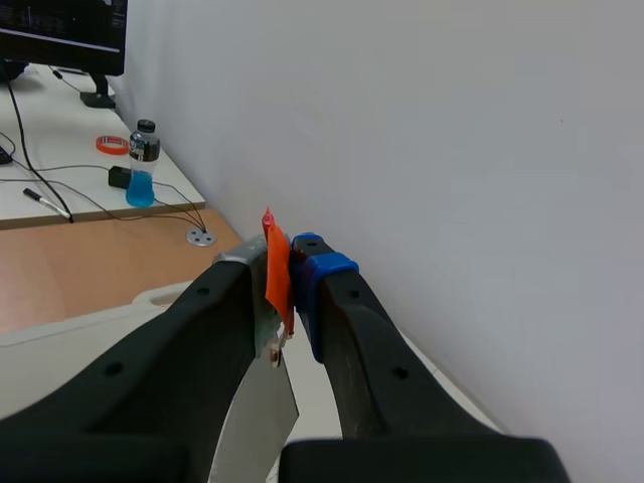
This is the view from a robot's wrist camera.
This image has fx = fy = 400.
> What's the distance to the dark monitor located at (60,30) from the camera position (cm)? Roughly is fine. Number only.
108
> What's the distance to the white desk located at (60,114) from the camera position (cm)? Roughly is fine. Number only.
125
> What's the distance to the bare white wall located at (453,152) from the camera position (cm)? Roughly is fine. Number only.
59
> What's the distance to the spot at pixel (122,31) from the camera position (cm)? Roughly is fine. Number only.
116
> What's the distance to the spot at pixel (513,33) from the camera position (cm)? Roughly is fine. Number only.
51
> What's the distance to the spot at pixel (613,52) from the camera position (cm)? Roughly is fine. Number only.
44
